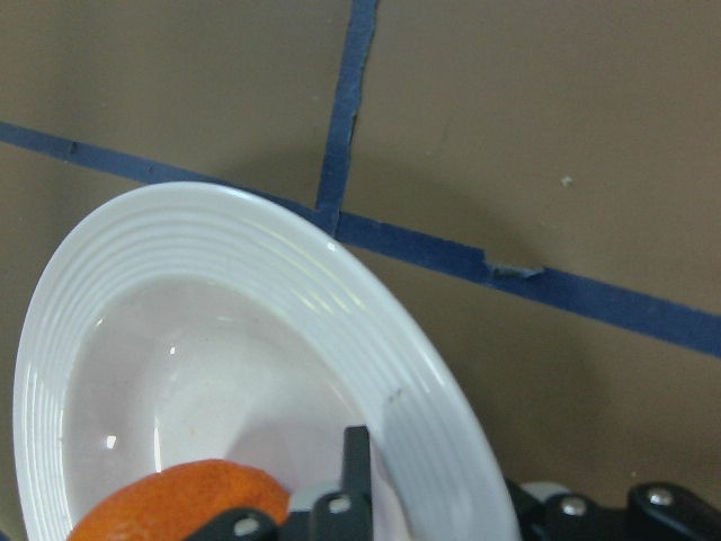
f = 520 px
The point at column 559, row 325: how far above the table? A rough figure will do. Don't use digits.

zero centimetres

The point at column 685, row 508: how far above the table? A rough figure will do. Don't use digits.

four centimetres

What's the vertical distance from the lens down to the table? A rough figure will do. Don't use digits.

fifteen centimetres

